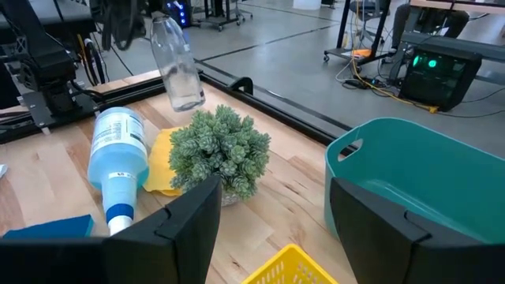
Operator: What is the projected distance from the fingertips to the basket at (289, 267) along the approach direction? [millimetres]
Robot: 129 mm
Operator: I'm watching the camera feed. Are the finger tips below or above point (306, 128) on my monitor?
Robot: below
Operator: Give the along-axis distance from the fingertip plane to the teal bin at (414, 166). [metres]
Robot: 0.262 m
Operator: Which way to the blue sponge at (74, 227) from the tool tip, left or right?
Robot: left
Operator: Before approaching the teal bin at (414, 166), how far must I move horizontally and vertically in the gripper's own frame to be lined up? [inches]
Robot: right 9.4 in and down 4.6 in
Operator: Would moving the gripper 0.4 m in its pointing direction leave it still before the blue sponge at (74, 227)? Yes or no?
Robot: no
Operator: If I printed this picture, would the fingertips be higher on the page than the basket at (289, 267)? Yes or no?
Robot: yes
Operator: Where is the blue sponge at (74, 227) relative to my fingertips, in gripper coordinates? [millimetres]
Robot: left 259 mm, down 179 mm and forward 195 mm
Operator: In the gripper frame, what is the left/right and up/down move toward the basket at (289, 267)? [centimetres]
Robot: right 3.2 cm and down 18.2 cm
